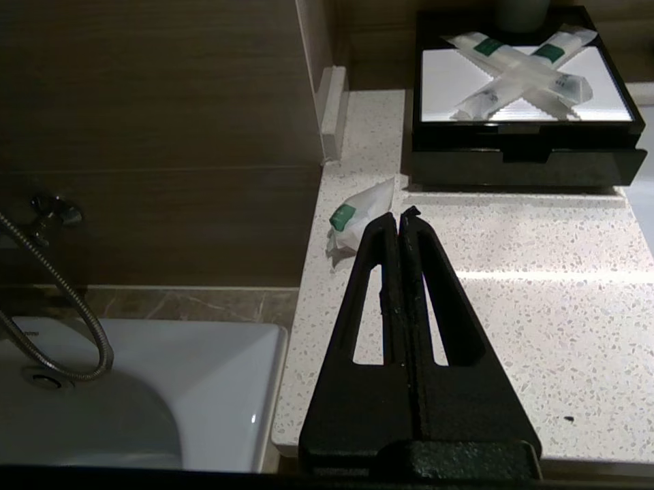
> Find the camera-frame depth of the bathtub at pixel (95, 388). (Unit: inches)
27.6 inches
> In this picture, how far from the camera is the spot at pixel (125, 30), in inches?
16.6 inches
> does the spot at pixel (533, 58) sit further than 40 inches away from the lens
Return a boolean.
false
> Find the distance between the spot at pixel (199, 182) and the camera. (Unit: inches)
22.2 inches
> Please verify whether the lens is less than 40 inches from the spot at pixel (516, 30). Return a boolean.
true
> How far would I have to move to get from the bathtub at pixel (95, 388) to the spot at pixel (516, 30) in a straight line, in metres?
0.777 metres
